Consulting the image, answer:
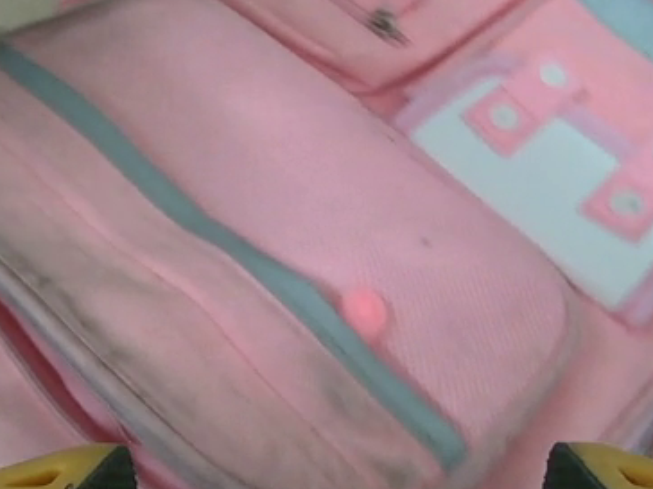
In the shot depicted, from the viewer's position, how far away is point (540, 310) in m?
0.229

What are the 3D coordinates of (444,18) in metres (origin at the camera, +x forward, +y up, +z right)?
(0.310, 0.101, 0.053)

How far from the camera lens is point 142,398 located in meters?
0.186

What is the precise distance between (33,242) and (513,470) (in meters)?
0.154

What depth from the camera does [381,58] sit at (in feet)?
0.959

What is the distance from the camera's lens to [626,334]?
0.235 m

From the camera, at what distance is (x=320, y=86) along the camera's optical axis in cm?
27.2

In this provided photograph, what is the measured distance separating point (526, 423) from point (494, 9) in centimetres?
19.2

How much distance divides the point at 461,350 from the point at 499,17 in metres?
0.169

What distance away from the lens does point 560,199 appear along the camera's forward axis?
261 mm

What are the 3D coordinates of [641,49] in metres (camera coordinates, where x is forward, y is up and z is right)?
(0.310, 0.088, 0.142)

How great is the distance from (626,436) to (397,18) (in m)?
0.195

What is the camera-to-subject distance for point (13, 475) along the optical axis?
8.1 cm

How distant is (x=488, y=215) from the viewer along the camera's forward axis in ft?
0.815

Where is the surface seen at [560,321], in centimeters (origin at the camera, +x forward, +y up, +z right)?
(22.7, -2.5, 7.6)

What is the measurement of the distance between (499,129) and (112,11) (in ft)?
0.516

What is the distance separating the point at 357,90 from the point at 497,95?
0.058m

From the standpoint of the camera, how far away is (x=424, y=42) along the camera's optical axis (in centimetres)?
30.1
